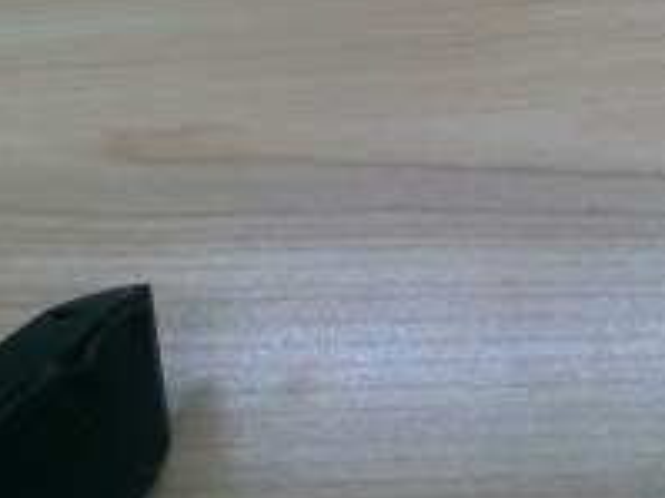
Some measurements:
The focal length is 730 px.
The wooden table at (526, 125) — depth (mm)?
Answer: 116 millimeters
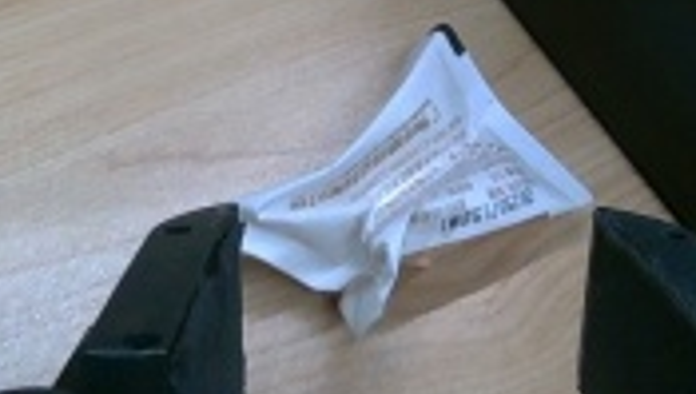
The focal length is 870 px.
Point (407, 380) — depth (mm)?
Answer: 144 millimeters
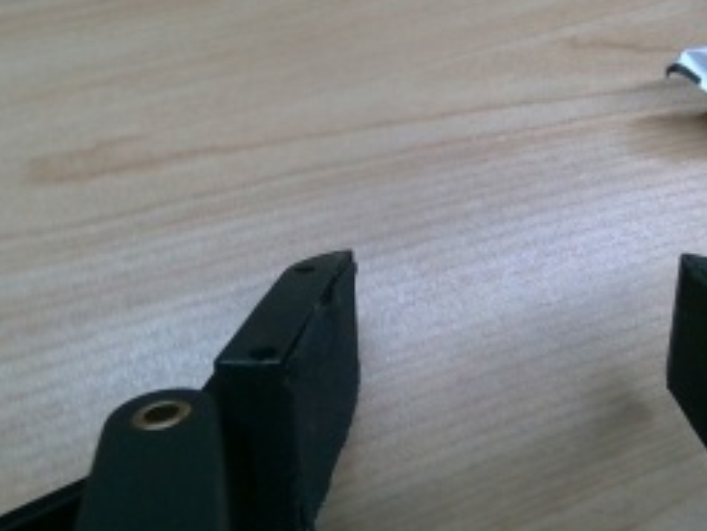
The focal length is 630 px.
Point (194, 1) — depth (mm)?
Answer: 147 millimeters
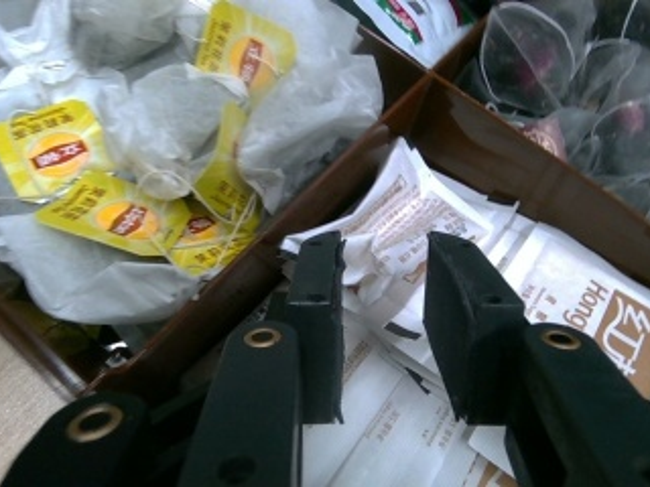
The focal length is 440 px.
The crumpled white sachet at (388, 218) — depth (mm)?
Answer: 116 millimeters
